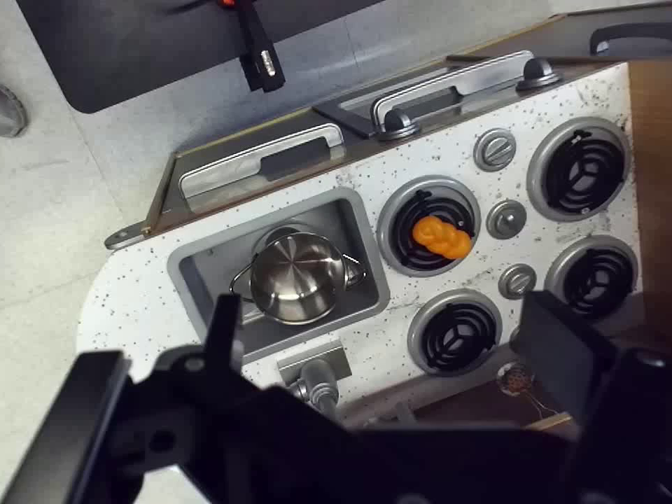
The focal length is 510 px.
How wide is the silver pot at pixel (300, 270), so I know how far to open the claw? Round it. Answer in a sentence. The span of the silver pot at pixel (300, 270) from edge to edge is 5 inches.
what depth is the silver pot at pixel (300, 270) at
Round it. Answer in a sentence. The depth at the silver pot at pixel (300, 270) is 27 inches.
